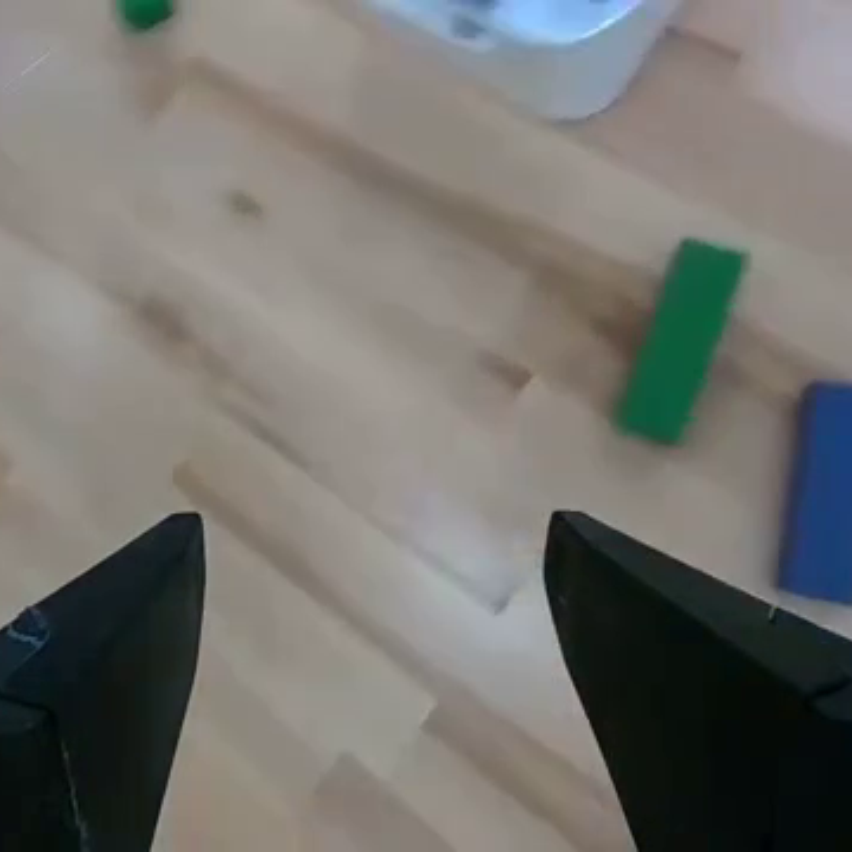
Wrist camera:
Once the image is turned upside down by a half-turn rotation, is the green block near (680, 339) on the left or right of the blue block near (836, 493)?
right
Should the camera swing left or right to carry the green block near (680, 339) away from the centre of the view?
left
